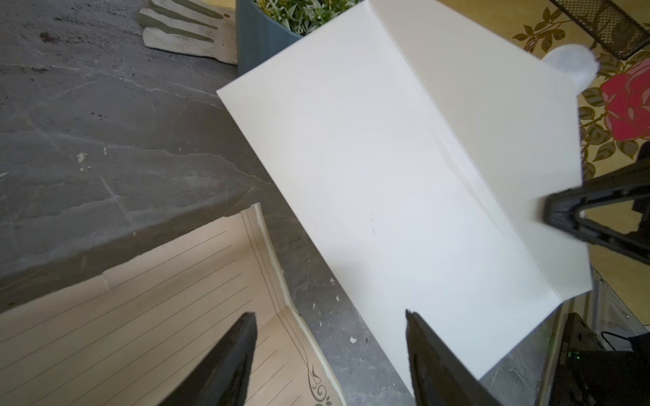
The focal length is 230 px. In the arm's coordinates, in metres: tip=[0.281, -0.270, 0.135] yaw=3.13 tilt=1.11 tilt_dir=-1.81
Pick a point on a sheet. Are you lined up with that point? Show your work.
Sheet: pixel (107, 343)
Where the gripper would land if it went straight down: (264, 342)
Error right in the picture ≈ -0.099 m
Error up in the picture ≈ -0.003 m
Picture right, in the arm's axes = (cos(yaw), sin(yaw)) = (cos(3.13), sin(3.13)) = (-1.000, 0.012)
Picture up, in the arm's axes = (-sin(yaw), cos(yaw)) = (-0.012, -1.000)
Move = error right × picture right + error up × picture up = -0.099 × (-1.000, 0.012) + (-0.003) × (-0.012, -1.000) = (0.099, 0.002) m
Target = tip + move = (0.281, -0.270) + (0.099, 0.002) = (0.380, -0.268) m
Distance to move = √(0.099² + 0.002²) = 0.099 m
Lined up (within 0.02 m)? 0.099 ≥ 0.02, so no
